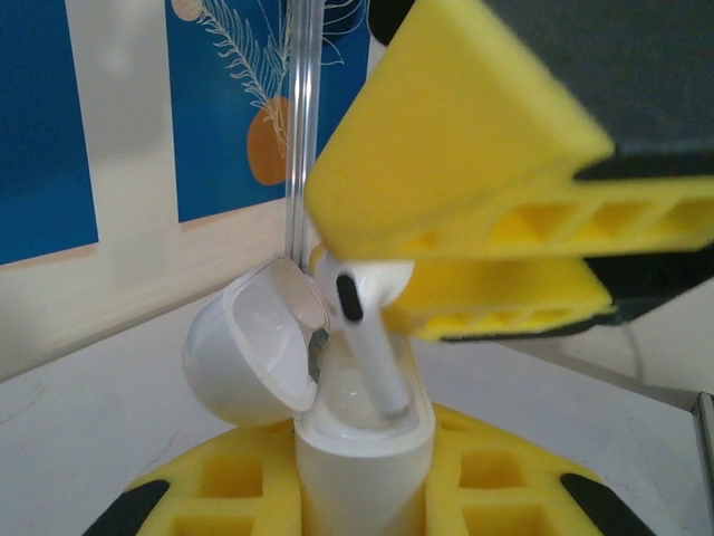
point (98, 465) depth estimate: 41.2 cm
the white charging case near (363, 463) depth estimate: 5.7 cm
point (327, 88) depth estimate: 80.9 cm
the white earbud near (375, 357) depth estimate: 6.3 cm
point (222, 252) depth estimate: 78.1 cm
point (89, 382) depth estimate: 51.7 cm
